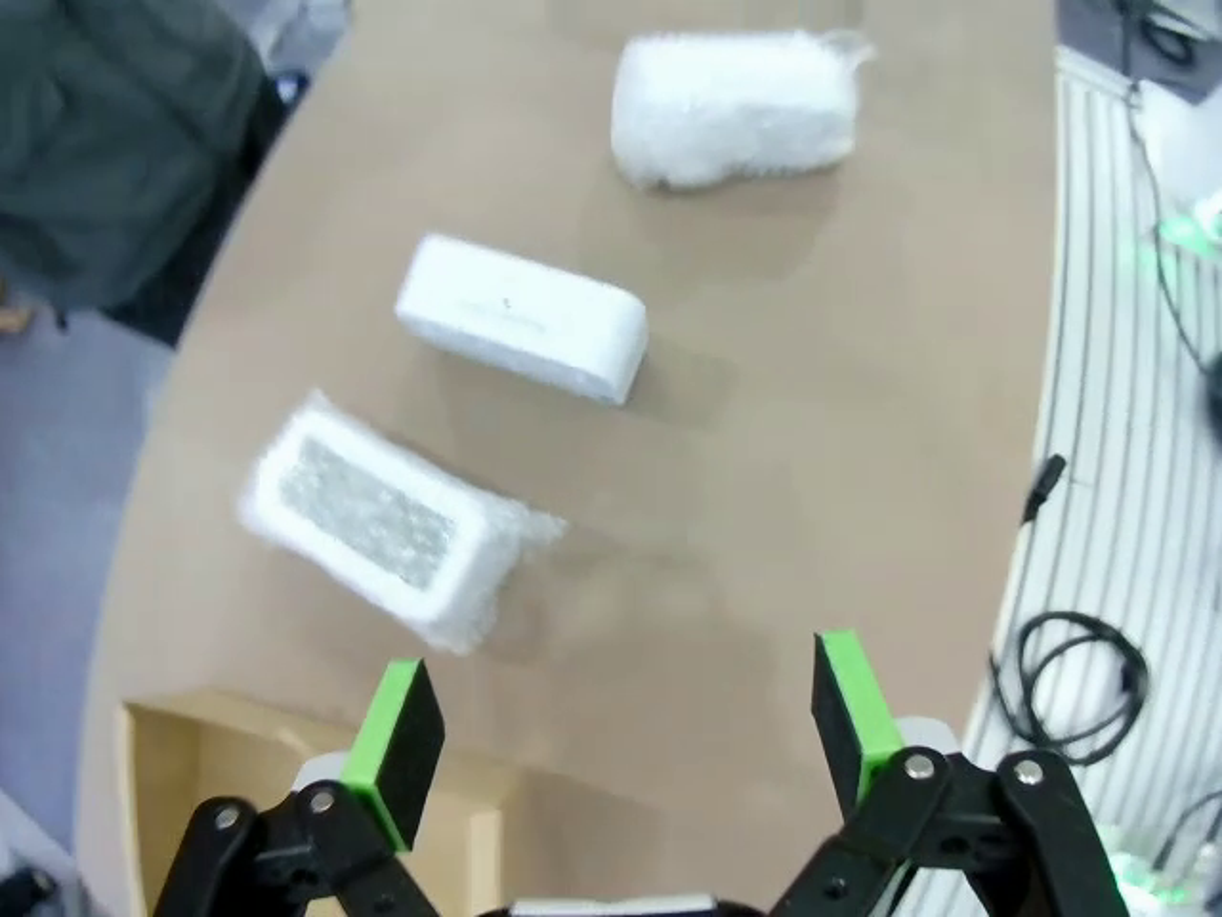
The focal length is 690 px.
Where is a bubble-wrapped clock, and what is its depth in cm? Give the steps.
Position in the image: (390, 520)
Edges: (360, 592), (429, 460)
Size in the image = sqrt((429 - 360)**2 + (592 - 460)**2) = 149 px
Real size ~ 8.1 cm
Depth = focal length * real size / size in the image = 690 * 8.1 / 149 = 37.5 cm
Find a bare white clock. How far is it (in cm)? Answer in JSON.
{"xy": [524, 318], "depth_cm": 35.3}
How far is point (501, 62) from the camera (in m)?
0.465
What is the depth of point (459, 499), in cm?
35.6
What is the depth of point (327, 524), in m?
0.359
